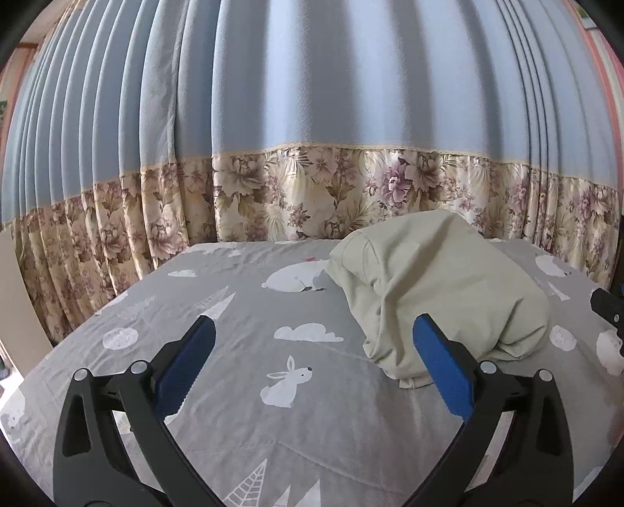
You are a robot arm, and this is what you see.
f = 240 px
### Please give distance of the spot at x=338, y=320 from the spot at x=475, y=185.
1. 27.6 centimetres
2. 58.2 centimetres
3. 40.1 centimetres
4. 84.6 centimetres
2

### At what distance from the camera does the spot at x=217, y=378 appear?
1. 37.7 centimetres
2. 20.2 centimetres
2

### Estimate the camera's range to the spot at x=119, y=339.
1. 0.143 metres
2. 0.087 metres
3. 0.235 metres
3

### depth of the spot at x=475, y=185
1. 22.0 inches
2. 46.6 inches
1

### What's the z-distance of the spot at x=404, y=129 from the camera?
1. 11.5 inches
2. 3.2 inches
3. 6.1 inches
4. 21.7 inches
4

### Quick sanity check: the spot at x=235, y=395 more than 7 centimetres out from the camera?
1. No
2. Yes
2

